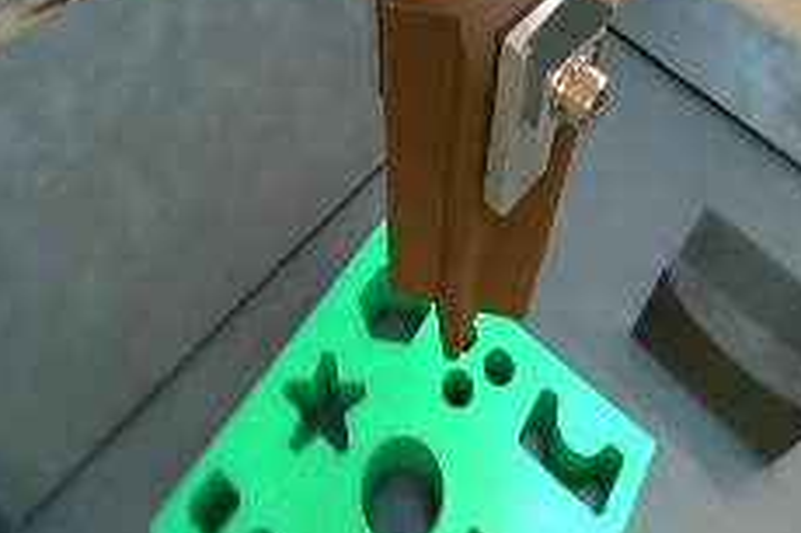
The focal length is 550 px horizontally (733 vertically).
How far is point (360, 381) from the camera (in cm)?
36.9
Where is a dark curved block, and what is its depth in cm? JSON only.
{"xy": [747, 325], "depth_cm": 43.7}
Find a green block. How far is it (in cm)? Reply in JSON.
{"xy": [297, 496], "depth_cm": 33.5}
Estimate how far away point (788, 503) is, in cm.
38.0
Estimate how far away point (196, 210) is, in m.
0.42
